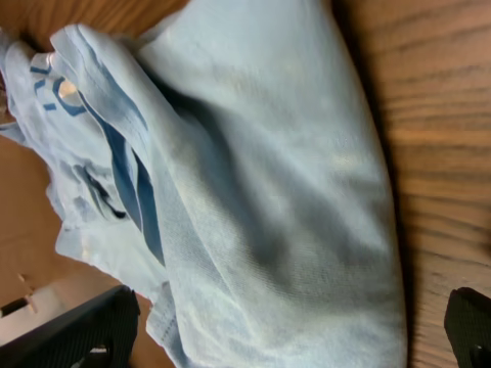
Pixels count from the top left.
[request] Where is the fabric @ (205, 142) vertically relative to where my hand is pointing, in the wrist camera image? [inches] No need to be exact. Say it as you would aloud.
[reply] up one inch
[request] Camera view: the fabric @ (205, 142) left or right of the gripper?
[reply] left
